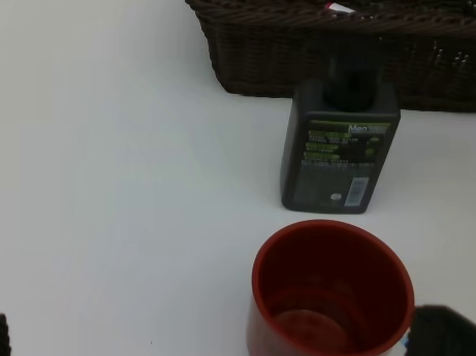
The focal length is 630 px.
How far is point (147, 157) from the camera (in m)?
0.487
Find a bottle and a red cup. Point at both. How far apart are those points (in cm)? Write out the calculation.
Bottle: pixel (344, 116), depth ≈ 37.5 cm
Red cup: pixel (332, 304), depth ≈ 38.9 cm
Gap in the image plane ≈ 11.5 cm
Depth gap = 38.9 - 37.5 = 1.4 cm
Total distance = √(gap in the image plane² + depth gap²) = √(11.5² + 1.4²) = 11.6 cm
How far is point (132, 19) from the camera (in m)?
0.604
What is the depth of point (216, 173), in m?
0.478
